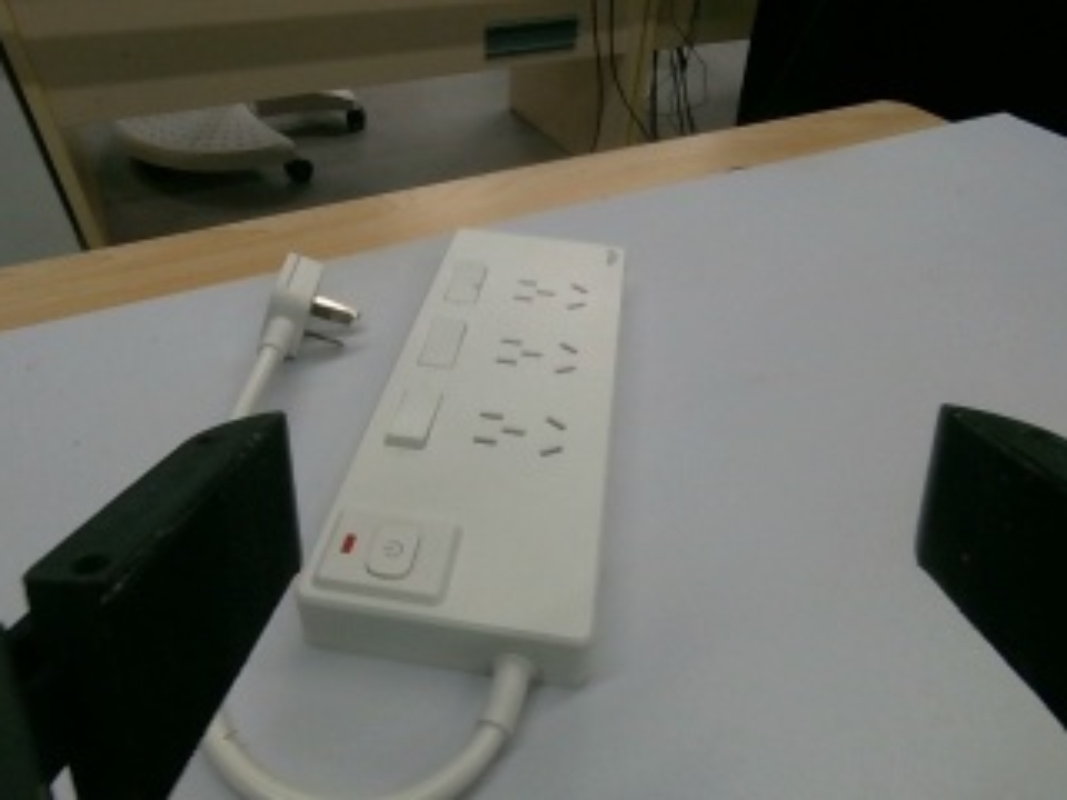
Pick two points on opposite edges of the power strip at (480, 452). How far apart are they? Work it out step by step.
True size ≈ 8.3 cm
Edge pixels: (365, 439), (606, 468)
Size in the image = √((606 − 365)² + (468 − 439)²) = 243 px
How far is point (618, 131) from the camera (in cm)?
169.4
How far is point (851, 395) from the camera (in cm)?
32.1
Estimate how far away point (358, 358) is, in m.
0.320
